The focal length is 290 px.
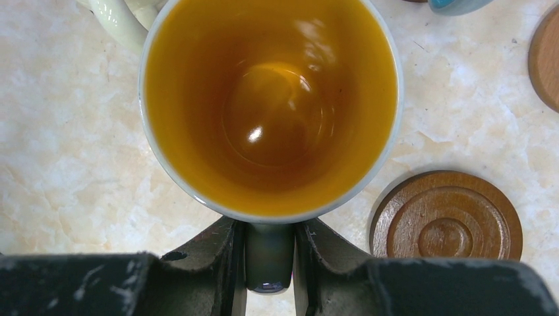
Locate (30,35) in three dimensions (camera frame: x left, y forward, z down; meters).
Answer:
(0.201, 0.228, -0.101)

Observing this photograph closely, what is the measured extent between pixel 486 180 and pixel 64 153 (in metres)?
0.34

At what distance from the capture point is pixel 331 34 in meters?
0.11

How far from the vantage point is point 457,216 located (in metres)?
0.21

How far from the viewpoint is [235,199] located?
0.10m

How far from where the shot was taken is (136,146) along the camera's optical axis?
0.758 feet

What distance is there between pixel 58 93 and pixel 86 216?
0.341ft

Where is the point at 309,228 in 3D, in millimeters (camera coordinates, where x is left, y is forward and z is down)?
(-10, 97, 23)

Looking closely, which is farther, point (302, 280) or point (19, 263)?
point (302, 280)

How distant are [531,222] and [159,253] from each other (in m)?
0.30

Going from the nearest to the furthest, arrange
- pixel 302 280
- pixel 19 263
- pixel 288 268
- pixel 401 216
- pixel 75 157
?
pixel 19 263 < pixel 302 280 < pixel 288 268 < pixel 401 216 < pixel 75 157

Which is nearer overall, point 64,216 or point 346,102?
point 346,102

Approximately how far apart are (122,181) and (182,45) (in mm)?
174

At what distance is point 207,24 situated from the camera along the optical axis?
4.13 inches

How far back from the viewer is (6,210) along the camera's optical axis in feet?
0.80

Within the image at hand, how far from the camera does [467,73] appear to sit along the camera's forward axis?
20.9 centimetres

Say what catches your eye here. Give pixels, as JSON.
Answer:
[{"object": "white orange-lined mug", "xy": [270, 105]}]

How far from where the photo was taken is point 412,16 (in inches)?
8.17
